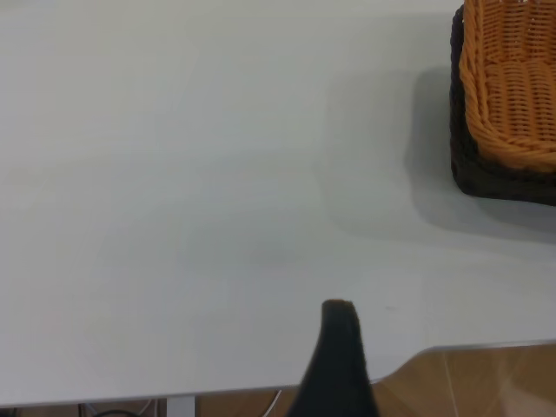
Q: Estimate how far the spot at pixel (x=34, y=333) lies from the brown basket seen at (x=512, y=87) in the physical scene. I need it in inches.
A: 19.9
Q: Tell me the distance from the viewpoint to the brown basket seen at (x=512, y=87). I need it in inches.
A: 21.0
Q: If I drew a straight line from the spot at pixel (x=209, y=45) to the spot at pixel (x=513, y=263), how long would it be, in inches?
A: 15.8
